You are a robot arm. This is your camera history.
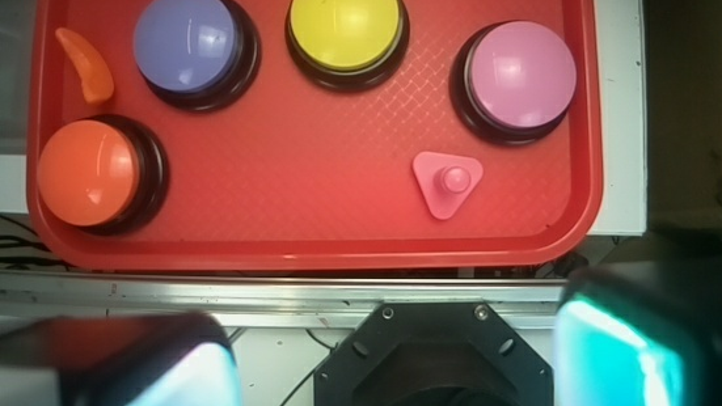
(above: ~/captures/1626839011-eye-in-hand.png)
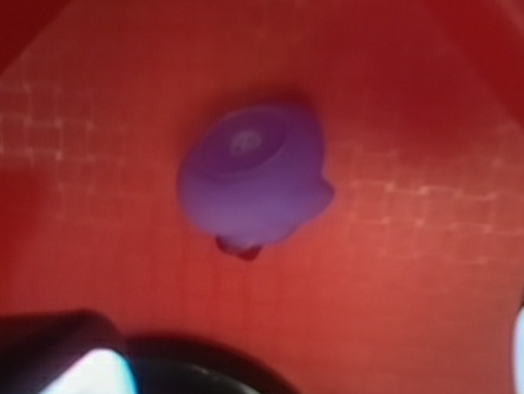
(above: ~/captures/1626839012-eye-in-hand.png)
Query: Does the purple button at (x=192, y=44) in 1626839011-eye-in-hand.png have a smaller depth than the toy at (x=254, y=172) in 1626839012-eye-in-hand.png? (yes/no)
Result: No
